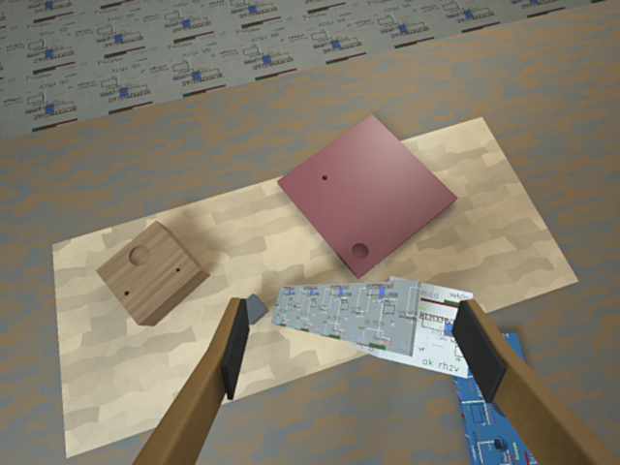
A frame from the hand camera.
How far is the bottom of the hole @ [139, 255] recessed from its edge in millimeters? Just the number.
4
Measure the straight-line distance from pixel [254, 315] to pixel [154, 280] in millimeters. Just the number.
120
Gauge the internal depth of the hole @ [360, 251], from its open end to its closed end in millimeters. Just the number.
6
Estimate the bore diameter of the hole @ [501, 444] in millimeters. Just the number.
14
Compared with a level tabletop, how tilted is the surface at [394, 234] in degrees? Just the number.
0
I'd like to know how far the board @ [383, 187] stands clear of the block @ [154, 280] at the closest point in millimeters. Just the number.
140
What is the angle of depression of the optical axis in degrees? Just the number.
72
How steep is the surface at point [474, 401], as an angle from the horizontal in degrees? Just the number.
0
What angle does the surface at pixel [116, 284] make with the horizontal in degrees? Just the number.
0
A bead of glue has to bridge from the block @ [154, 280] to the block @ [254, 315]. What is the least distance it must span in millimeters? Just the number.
58
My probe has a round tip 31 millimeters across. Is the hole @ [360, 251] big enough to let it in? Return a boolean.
false
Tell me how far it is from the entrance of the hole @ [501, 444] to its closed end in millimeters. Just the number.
9
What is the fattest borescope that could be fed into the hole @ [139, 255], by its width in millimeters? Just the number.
25
